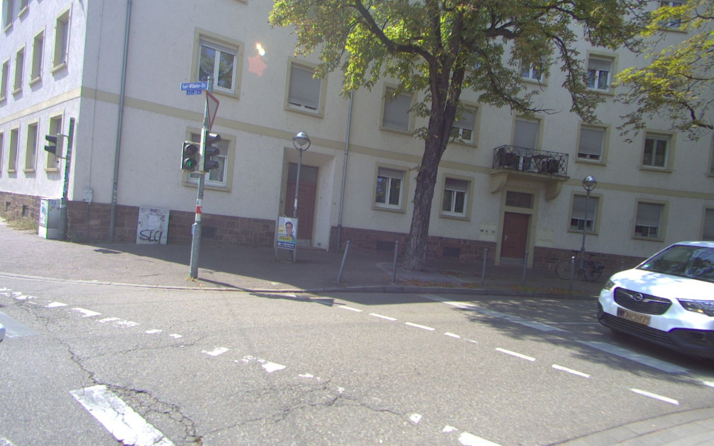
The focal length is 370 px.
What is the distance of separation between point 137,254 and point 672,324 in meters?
11.1

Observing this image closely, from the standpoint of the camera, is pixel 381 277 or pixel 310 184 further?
pixel 310 184

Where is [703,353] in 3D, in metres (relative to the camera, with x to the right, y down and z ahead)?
(4.63, 1.68, 4.97)

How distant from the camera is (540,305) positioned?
901 cm

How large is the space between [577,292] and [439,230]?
18.7 ft

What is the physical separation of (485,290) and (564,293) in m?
2.83

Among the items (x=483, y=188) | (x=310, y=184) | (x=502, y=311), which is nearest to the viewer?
(x=502, y=311)

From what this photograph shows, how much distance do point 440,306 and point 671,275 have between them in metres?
3.78

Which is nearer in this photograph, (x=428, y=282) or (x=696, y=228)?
(x=428, y=282)

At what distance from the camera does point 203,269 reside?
29.4ft

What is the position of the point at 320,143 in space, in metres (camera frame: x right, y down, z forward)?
(-1.35, -2.81, 13.85)

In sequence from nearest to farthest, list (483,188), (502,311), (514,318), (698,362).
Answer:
(698,362), (514,318), (502,311), (483,188)

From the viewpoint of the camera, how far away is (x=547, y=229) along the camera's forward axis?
16.7 metres

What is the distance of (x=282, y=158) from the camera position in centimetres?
1327

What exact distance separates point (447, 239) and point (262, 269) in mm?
8723

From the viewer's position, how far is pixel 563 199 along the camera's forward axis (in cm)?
1675

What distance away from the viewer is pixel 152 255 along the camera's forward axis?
9750 millimetres

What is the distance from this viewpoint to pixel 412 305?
765 cm

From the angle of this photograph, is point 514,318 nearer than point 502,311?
Yes

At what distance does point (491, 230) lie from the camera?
1626 centimetres

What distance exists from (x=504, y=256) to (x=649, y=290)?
11.3m

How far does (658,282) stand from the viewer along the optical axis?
5.70 m

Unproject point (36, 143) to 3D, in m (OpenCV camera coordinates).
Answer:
(-10.83, -2.60, 12.77)
